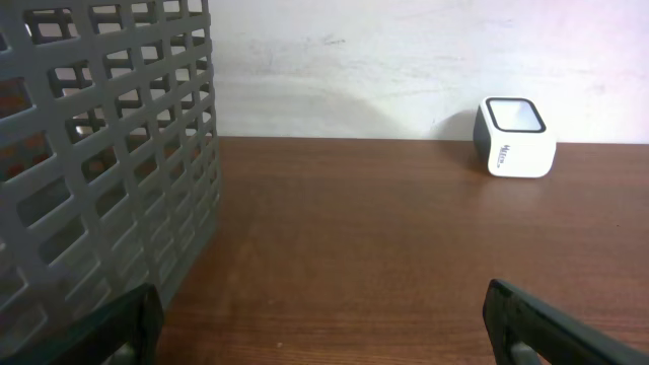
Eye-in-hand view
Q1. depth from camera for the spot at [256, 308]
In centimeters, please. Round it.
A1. It's about 29 centimetres away.

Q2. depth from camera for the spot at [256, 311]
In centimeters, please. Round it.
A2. It's about 29 centimetres away.

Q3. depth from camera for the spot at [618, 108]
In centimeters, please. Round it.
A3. It's about 56 centimetres away.

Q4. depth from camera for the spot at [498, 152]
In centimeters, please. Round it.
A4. It's about 47 centimetres away.

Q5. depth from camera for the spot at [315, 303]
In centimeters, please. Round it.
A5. It's about 30 centimetres away.

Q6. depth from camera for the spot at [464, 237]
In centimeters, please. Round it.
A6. It's about 37 centimetres away.

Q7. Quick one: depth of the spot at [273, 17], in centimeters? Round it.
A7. It's 54 centimetres away.

